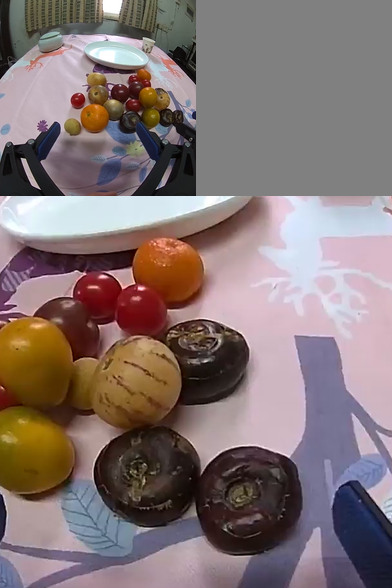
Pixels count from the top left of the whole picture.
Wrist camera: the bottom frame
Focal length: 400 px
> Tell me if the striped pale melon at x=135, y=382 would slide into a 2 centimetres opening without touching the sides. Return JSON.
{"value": false}
